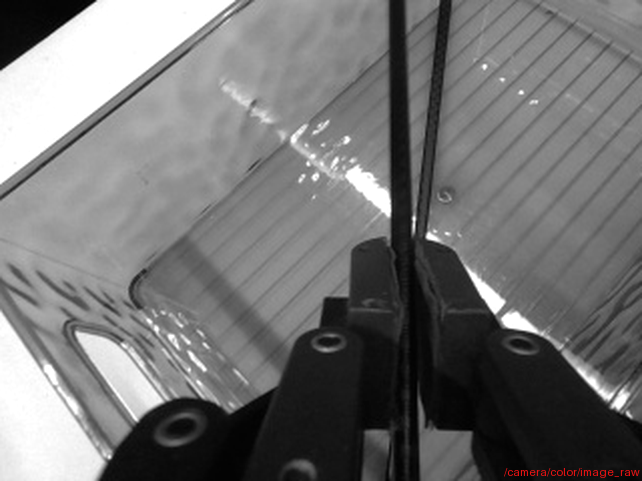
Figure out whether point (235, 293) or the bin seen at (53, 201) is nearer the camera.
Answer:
The bin seen at (53, 201).
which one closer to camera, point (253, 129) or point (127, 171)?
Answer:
Point (127, 171).
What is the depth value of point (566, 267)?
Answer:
~6.7 in.
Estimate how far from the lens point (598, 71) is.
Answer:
~7.7 in.
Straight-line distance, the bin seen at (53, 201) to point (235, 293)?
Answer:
~3.0 in.
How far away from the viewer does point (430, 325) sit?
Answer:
~3.0 in.
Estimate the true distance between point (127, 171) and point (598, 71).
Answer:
~8.3 in.
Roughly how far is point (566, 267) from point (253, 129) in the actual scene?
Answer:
~5.6 in.
